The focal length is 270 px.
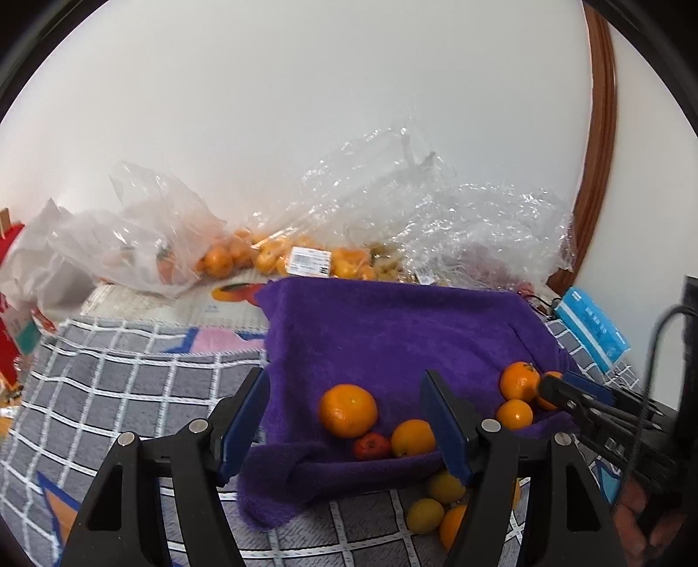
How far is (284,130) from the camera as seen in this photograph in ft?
1.076

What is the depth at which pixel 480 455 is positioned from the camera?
63mm

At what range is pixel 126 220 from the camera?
0.177 metres

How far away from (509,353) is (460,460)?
0.274 meters

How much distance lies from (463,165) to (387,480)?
0.471 meters

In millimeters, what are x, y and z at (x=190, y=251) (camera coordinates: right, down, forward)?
(-170, -58, 259)

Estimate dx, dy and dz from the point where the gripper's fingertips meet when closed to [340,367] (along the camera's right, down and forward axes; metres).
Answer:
(-0.003, 0.023, 0.102)

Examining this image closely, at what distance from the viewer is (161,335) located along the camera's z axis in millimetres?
222

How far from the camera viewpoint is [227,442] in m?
0.066

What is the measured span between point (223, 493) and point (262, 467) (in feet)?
0.159

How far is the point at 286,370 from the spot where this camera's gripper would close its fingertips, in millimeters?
68

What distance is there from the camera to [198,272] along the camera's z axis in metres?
0.301

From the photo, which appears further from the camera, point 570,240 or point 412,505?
point 570,240

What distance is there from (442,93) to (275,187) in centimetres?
31.5

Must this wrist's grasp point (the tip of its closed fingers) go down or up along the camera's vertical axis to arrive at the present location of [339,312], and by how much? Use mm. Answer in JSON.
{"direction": "up", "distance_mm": 25}

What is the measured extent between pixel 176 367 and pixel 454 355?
10.77 inches

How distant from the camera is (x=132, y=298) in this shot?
0.837ft

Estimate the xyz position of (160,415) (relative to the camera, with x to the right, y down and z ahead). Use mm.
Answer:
(-141, 87, 157)

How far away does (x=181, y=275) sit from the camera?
258 millimetres

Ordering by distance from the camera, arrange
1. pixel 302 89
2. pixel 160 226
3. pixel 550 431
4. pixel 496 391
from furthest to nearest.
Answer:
pixel 302 89, pixel 496 391, pixel 160 226, pixel 550 431

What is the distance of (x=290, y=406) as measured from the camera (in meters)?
0.161

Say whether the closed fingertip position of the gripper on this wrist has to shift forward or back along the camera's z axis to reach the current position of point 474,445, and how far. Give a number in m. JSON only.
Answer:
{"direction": "back", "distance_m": 0.065}

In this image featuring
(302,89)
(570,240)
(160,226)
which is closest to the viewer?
(160,226)

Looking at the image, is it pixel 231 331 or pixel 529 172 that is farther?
pixel 529 172

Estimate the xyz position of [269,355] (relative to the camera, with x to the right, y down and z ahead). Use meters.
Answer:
(-0.059, 0.041, 0.203)

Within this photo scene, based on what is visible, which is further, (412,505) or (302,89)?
(302,89)

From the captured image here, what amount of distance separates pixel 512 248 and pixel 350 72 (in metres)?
0.351
